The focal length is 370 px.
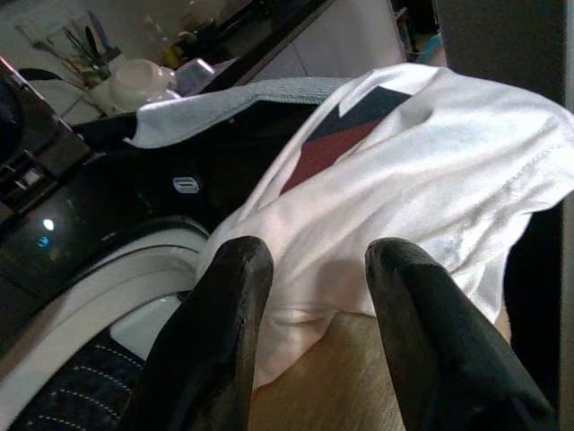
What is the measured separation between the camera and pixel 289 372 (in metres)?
0.137

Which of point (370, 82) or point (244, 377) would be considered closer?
point (244, 377)

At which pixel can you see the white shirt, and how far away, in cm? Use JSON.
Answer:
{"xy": [422, 180], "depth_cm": 13.3}

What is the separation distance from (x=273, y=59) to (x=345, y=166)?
0.755 m

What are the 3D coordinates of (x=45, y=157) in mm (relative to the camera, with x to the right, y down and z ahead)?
(-246, -57, 359)

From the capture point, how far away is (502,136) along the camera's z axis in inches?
5.30

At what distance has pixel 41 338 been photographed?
0.414m

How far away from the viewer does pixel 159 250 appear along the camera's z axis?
38.9cm

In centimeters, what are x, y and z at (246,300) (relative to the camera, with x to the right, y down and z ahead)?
(-0.9, 1.7, 7.2)

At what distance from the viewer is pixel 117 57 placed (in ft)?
2.708

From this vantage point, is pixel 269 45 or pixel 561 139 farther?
pixel 269 45

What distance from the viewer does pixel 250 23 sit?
878 millimetres

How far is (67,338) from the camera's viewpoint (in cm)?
43.3

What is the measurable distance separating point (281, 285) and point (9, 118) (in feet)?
1.152

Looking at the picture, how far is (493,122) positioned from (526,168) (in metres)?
0.021

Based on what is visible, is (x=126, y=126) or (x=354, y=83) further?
(x=126, y=126)

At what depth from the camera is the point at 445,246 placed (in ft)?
0.407

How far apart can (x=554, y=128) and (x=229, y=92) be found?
0.597 ft
